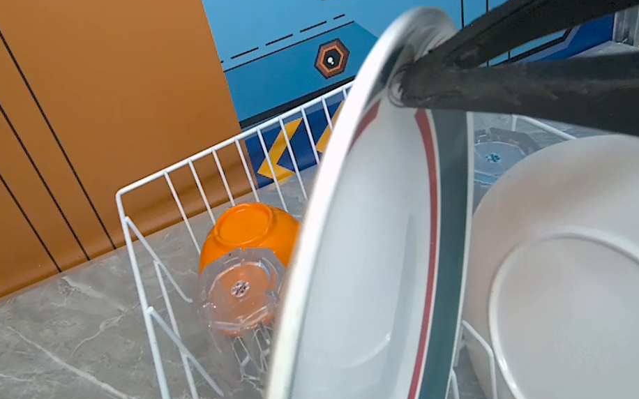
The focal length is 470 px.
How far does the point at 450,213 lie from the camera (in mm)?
200

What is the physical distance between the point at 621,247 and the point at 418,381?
115mm

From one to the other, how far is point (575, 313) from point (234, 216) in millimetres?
270

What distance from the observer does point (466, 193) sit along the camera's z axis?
20.4cm

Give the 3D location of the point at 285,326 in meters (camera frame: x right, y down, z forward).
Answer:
(-0.006, 0.020, 0.079)

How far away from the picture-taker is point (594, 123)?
0.335ft

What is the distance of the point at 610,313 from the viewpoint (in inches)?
9.63

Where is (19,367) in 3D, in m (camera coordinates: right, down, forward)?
(-0.300, 0.156, 0.445)

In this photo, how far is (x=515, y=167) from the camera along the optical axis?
29.8 centimetres

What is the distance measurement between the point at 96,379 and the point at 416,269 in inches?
14.09

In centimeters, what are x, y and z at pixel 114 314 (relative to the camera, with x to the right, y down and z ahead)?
(-21.6, 11.2, 47.5)

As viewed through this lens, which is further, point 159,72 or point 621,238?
point 159,72

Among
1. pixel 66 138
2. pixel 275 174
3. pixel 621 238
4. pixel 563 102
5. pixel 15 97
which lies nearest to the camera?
pixel 563 102

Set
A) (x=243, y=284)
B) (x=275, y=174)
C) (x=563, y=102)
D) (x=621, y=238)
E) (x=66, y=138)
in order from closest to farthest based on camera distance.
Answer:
(x=563, y=102), (x=621, y=238), (x=243, y=284), (x=66, y=138), (x=275, y=174)

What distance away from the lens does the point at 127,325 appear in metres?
0.463

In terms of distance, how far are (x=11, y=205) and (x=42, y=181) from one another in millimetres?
45

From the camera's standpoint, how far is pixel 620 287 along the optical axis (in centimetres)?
23.9

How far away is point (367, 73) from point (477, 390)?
1.032 ft

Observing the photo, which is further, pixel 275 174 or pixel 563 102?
pixel 275 174

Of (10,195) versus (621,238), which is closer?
(621,238)

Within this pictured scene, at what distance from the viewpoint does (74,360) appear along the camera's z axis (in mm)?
440

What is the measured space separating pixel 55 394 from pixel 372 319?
38.5 cm

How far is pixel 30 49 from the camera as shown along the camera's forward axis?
445mm
